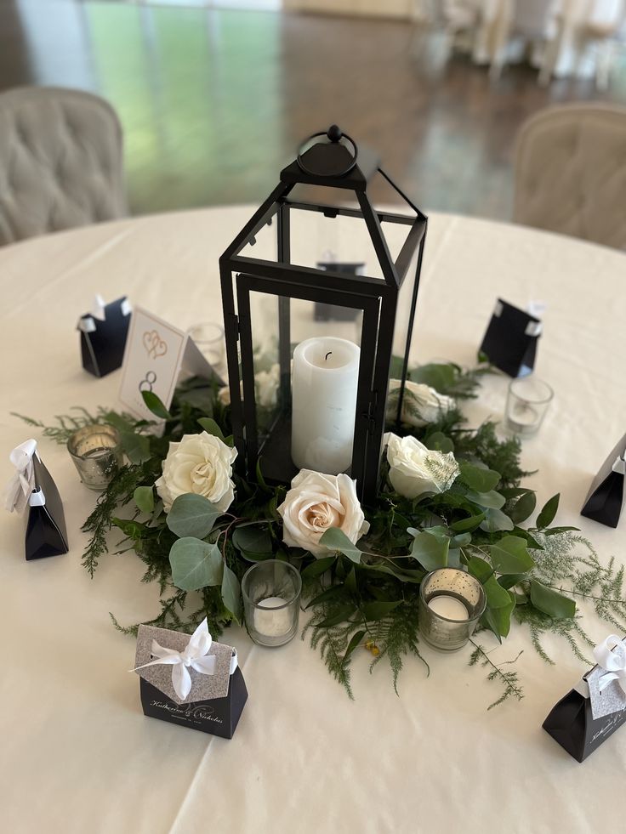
Query: How much farther from the camera is the black metal lantern at pixel (316, 316) than the gray glitter favor box at pixel (190, 680) (cm)?
Result: Just about 16.7 centimetres.
Query: Give me the direct distance from the black metal lantern at pixel (316, 316) to the black favor box at pixel (199, 710). Use cm.
Result: About 41.5 centimetres apart.
Query: How far is it from the table number card at pixel (157, 361) over to the black favor box with white ribbon at pixel (36, 503) (cm)?
Result: Just about 24.2 centimetres.
Query: Give an estimate of the distance between pixel (468, 487) and the gray glitter favor box at pixel (190, 680). Use cm.
Result: Around 36.8 centimetres.
